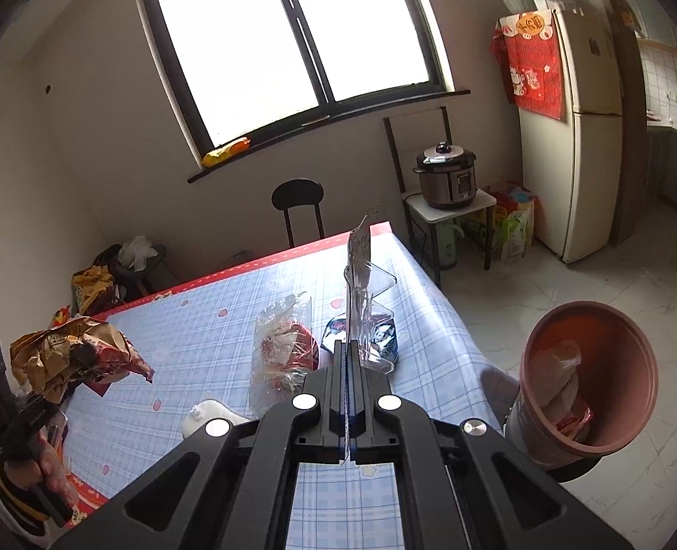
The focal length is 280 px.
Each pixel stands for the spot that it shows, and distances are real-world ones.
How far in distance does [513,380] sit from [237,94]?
1.592m

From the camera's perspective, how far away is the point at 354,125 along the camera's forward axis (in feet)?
4.100

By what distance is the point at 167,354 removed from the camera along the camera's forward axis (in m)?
0.519

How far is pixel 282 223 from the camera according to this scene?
1.487 m

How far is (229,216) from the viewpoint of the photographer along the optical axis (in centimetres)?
140.4

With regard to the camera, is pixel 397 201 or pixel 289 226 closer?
pixel 289 226

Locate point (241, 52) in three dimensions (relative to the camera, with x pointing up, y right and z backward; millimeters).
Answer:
(1159, -509, -1035)

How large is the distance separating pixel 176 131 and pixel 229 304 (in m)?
1.099

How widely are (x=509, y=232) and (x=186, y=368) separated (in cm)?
152.0

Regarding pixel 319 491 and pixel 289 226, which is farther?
pixel 289 226

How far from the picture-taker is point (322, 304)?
498 millimetres

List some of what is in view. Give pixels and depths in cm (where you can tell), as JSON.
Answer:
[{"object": "pink trash bin", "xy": [588, 382]}, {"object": "printed card", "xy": [359, 265]}, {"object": "stand", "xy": [443, 213], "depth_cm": 117.7}, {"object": "black chair", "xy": [298, 194], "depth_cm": 108.6}, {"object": "fridge", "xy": [579, 124]}, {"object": "blue snack wrapper", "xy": [384, 337], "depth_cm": 35.9}]

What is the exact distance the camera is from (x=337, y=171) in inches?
54.17

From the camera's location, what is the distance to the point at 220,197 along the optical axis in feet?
4.379

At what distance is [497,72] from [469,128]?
0.426 meters

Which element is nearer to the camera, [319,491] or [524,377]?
[319,491]

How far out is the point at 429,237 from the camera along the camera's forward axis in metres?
1.336

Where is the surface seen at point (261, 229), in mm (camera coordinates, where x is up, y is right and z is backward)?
(249, -425, -1484)
